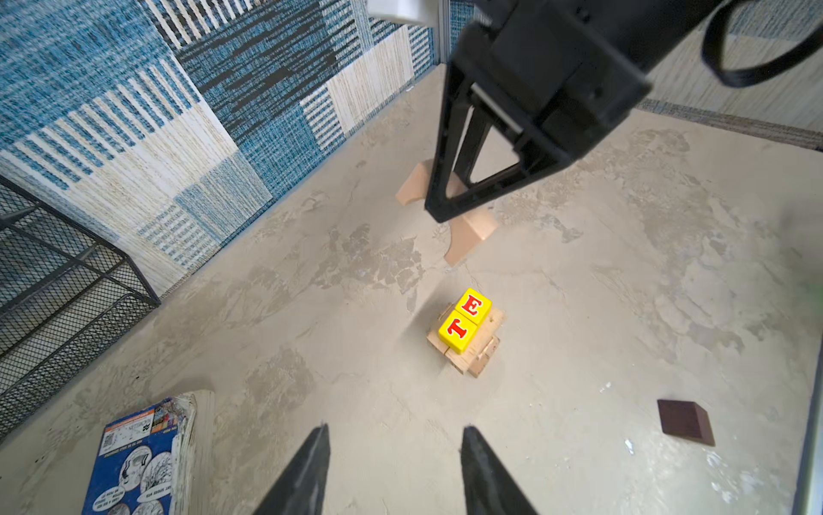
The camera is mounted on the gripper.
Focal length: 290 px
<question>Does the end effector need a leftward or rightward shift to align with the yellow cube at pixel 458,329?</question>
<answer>right</answer>
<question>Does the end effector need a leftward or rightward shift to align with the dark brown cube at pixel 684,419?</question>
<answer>right</answer>
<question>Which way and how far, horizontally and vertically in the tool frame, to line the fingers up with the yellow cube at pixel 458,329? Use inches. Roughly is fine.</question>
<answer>right: 3 inches and down: 4 inches</answer>
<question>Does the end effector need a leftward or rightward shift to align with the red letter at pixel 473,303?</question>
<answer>right</answer>
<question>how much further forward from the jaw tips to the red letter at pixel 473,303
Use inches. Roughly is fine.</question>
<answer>7 inches</answer>
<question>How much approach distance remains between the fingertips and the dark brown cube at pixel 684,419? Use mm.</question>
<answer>113 millimetres</answer>
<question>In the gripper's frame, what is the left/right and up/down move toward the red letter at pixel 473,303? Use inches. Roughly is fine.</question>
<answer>right: 3 inches and down: 4 inches</answer>
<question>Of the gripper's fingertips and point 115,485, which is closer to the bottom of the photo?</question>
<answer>point 115,485</answer>
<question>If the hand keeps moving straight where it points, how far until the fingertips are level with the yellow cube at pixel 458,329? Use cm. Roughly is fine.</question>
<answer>17 centimetres</answer>
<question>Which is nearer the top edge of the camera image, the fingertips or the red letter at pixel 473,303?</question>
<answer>the red letter at pixel 473,303</answer>
